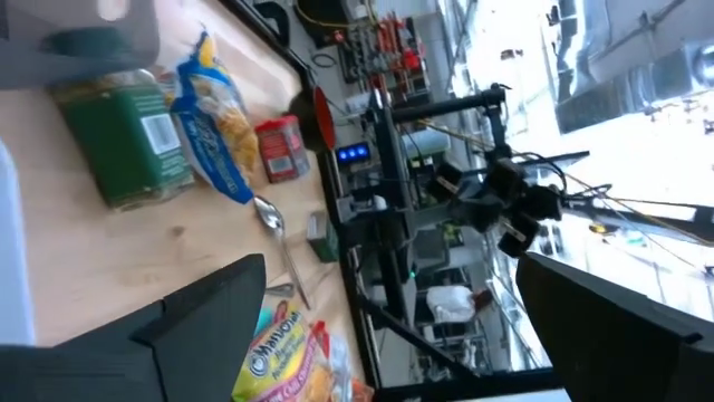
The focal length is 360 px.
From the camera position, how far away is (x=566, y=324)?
0.280 feet

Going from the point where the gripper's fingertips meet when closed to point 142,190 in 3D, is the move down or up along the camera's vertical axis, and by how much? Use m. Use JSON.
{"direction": "up", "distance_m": 0.028}

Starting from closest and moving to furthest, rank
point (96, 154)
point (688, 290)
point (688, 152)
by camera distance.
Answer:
point (96, 154)
point (688, 152)
point (688, 290)

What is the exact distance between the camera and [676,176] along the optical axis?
3.069 m

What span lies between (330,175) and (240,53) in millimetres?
331

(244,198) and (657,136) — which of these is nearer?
(244,198)

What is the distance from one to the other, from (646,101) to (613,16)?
0.903 metres

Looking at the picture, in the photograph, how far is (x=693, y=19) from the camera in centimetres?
276.2

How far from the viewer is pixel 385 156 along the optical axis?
1265mm

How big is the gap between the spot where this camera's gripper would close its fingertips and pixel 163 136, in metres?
0.197

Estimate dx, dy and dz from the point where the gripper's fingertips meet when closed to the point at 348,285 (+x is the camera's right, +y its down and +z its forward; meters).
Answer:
(-0.034, 0.154, 0.664)

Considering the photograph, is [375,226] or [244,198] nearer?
[244,198]

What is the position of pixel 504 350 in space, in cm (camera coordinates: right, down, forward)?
(160.8, 161.5, 398.6)

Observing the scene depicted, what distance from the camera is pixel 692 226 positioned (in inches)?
106.62

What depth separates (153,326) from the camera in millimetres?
64

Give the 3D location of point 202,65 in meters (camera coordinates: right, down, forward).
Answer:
(-0.137, -0.121, 0.313)

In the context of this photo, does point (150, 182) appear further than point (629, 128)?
No

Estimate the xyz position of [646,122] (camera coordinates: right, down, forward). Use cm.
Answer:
(258.8, -74.2, 322.7)

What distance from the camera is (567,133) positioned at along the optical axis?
160.01 inches

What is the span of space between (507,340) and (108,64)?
175.74 inches

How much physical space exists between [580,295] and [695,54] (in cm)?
379.6

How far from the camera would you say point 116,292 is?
0.744ft

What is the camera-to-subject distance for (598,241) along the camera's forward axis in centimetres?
410.4

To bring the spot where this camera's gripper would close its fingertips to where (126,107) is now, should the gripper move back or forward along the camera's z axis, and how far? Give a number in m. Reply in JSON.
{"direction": "forward", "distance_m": 0.102}

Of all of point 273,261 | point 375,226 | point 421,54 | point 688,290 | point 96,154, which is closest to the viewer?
point 96,154

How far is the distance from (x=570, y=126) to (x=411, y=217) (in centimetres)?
405.4
